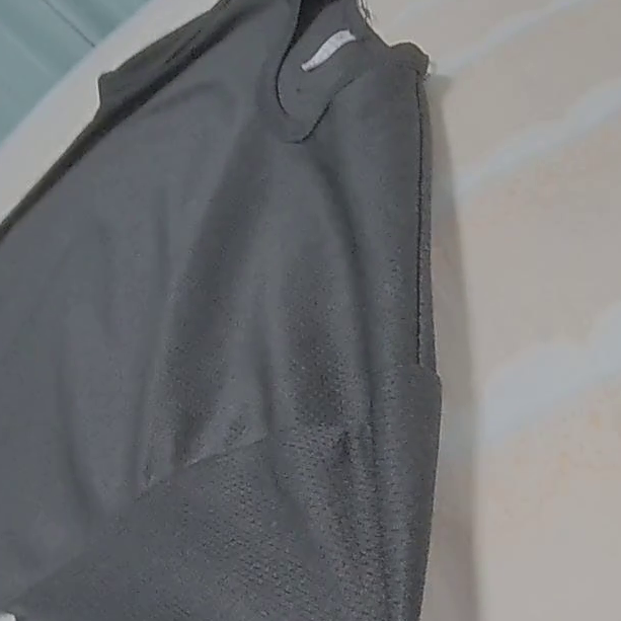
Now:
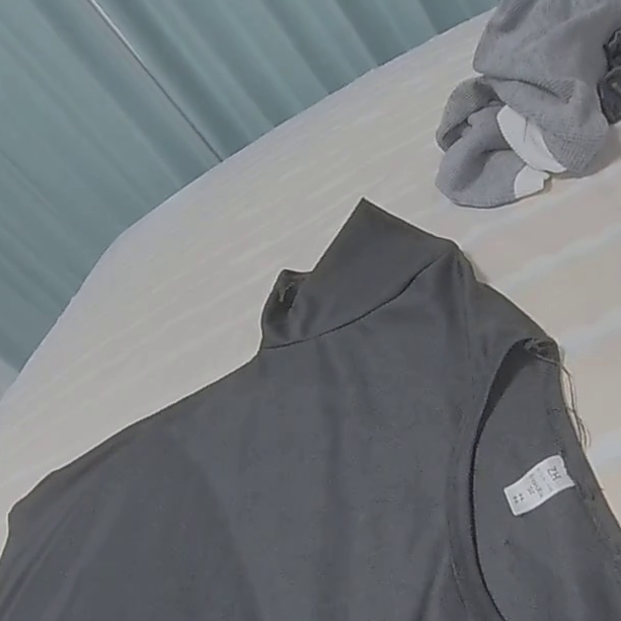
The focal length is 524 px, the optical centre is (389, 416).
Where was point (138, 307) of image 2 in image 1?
[11, 178]
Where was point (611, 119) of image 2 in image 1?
out of view
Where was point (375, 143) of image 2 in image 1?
out of view
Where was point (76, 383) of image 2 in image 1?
out of view
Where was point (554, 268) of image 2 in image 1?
out of view
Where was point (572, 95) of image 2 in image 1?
out of view
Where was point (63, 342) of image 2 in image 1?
out of view
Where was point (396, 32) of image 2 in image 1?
out of view
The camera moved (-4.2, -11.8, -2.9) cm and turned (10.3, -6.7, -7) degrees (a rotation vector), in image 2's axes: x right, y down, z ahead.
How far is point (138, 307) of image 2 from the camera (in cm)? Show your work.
Same point in image 1: (11, 178)
Lens distortion: too large to triangulate
Depth ≈ 79.3 cm
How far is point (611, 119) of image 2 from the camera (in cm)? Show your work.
Same point in image 1: out of view, so can't triangulate
Depth ≈ 40.7 cm
